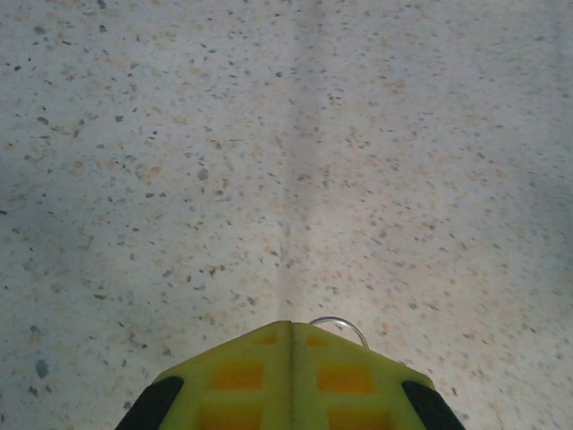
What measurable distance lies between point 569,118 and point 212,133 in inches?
9.35

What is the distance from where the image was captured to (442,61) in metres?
0.204

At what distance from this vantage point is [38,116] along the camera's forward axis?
0.418ft

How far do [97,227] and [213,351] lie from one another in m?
0.078

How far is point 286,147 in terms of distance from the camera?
15.8 cm

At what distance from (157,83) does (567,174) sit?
0.243 metres

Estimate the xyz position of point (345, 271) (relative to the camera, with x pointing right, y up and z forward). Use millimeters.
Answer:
(26, -25, 153)

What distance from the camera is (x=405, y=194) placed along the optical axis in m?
0.172

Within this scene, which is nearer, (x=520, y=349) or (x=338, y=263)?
(x=338, y=263)

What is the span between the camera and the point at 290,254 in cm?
14.6

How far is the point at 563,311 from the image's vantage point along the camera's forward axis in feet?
0.620

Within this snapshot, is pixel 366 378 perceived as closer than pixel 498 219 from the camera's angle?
Yes

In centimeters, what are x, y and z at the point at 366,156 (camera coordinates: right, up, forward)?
(3.9, 2.8, 17.0)

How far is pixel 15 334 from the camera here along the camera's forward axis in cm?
11.1

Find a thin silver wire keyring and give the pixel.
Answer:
(341, 322)

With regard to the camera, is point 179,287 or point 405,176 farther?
point 405,176

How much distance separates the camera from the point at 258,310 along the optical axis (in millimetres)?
137

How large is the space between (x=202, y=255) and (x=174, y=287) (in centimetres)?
1.6
